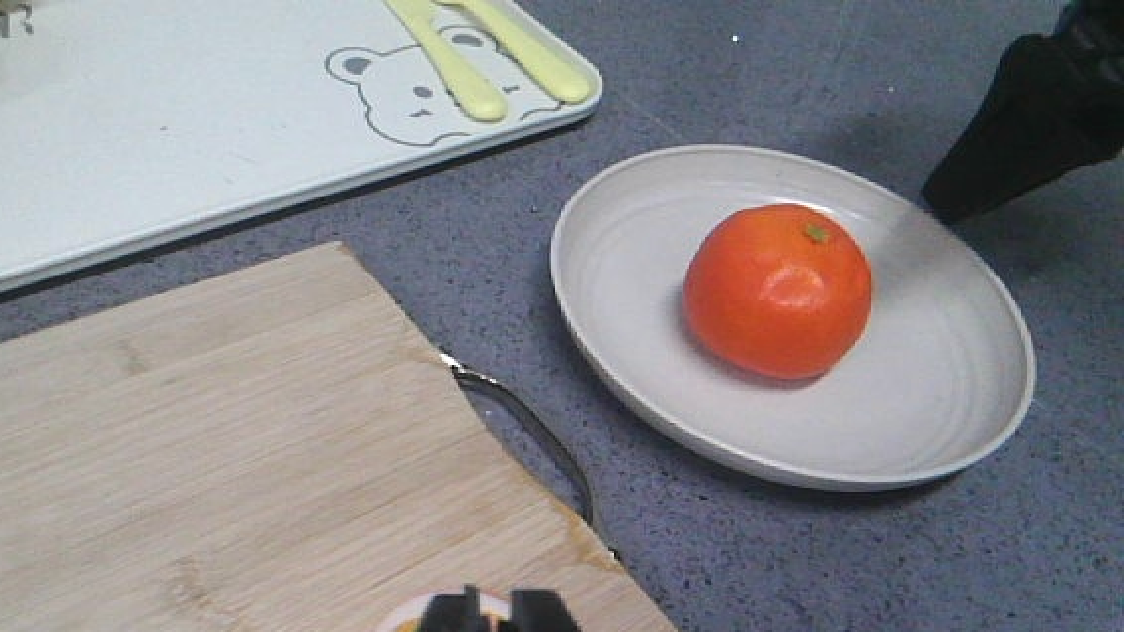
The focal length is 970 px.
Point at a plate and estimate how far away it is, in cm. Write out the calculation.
Location: (927, 394)
Opposite edges: (553, 231), (1028, 410)
Size in pixels = sqrt((1028 - 553)**2 + (410 - 231)**2) = 508 px
True size ~ 19.4 cm
Distance from the camera = focal length * true size / size in pixels = 970 * 19.4 / 508 = 37.0 cm
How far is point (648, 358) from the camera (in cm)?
39.6
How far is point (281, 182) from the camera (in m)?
0.433
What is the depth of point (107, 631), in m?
0.273
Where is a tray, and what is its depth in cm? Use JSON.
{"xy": [216, 141], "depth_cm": 44.7}
